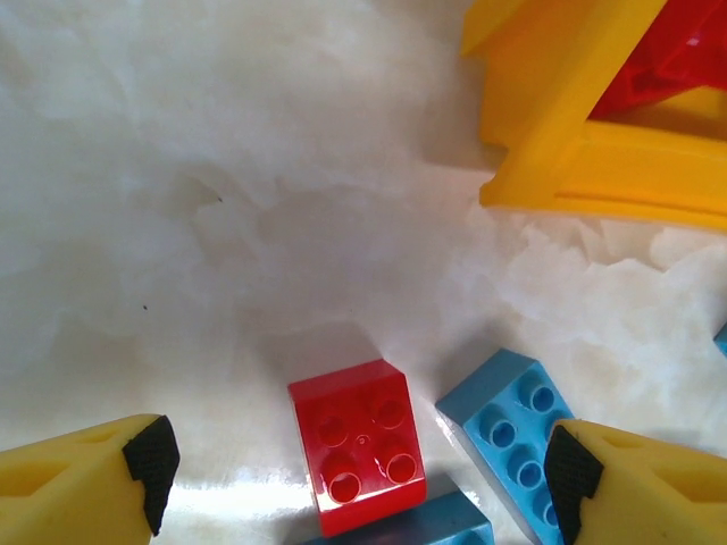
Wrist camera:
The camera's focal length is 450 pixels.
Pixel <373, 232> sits 0.140 m from the camera.
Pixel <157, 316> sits 0.125 m from the camera.
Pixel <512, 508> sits 0.143 m from the camera.
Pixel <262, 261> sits 0.132 m from the camera.
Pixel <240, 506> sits 0.133 m from the camera.
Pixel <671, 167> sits 0.119 m from the camera.
